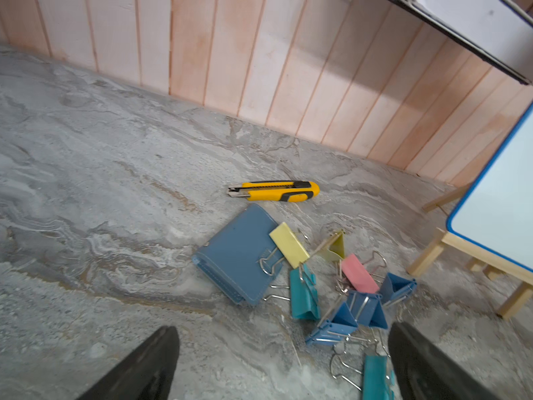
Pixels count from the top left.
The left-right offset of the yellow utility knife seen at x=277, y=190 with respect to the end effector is 0.4 inches left.
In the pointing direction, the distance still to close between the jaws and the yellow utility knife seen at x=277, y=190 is 9.5 inches.
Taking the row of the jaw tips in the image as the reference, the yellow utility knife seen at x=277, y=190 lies above it.
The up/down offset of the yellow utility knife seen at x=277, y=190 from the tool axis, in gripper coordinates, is 1.8 inches down.
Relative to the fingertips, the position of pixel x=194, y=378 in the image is lower.
